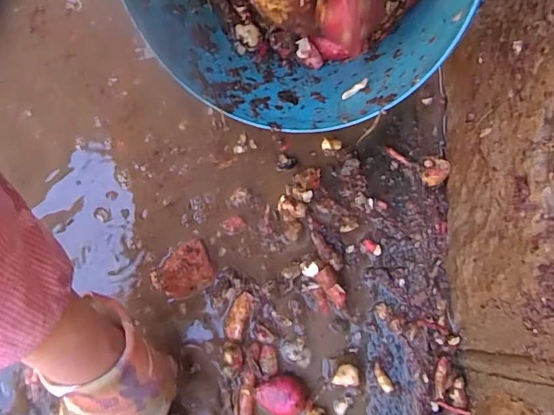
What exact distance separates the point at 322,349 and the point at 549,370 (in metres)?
0.186

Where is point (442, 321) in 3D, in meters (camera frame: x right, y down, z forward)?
(0.152, 0.105, 0.422)

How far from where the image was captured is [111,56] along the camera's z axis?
0.487 metres

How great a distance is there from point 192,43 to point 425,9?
0.204m

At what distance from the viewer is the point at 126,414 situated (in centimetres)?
33.1

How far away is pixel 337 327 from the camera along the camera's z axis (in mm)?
425

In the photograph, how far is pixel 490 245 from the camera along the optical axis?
352 mm

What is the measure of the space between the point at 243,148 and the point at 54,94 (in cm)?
20.5

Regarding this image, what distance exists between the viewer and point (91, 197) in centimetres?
44.8

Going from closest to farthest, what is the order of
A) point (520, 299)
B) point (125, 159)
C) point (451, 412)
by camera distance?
point (520, 299), point (451, 412), point (125, 159)

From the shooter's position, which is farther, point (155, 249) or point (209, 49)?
point (155, 249)

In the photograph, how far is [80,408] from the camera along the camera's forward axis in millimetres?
326

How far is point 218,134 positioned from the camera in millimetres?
474

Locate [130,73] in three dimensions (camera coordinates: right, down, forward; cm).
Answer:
(-15.5, -14.2, 48.5)

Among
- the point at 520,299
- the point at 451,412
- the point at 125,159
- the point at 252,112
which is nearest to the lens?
the point at 520,299

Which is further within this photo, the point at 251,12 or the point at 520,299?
the point at 251,12

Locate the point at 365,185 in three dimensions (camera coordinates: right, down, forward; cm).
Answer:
(8.8, -2.2, 45.7)

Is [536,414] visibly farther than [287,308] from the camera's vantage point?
No

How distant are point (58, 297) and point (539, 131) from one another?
12.97 inches

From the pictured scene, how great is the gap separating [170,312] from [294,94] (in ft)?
0.746

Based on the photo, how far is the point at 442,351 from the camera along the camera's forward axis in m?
0.426

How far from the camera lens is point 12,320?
0.231 m

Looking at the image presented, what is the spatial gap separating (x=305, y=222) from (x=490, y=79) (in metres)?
0.206
